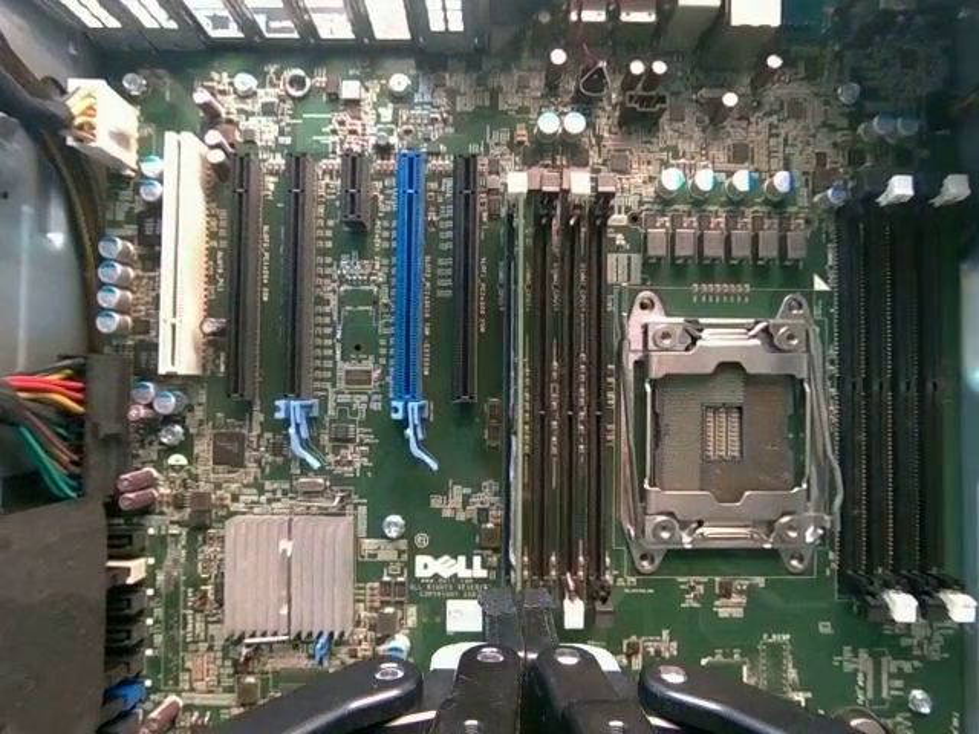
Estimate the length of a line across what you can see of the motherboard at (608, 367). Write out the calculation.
Actual size ≈ 30.6 cm
Edge pixels: (135, 367), (956, 367)
Apparent size = 956 - 135 = 821 px
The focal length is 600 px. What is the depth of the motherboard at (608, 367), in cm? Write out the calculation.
Distance = focal length * actual size / apparent size = 600 * 30.6 / 821 = 22.4 cm
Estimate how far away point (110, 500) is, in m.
0.216
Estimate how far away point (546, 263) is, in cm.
22.3
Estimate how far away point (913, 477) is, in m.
0.221
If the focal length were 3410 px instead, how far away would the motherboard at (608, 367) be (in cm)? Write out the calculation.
Distance = focal length * actual size / apparent size = 3410 * 30.6 / 821 = 127.1 cm
